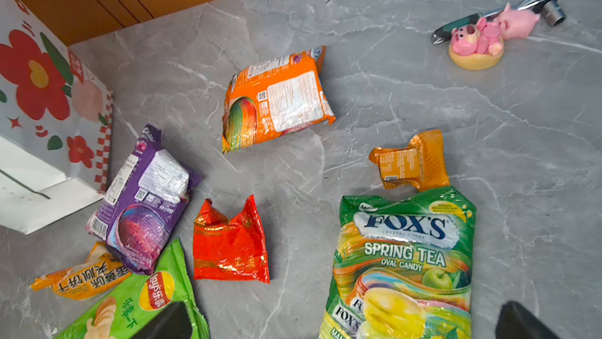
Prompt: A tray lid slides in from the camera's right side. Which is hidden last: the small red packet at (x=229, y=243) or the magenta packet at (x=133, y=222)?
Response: The magenta packet.

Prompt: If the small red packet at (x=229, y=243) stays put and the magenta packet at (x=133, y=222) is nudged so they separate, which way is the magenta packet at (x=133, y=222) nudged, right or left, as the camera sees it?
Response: Left.

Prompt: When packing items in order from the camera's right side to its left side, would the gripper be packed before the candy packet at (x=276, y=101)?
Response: Yes.

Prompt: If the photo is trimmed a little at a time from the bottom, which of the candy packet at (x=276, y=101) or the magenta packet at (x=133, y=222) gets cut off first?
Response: The magenta packet.

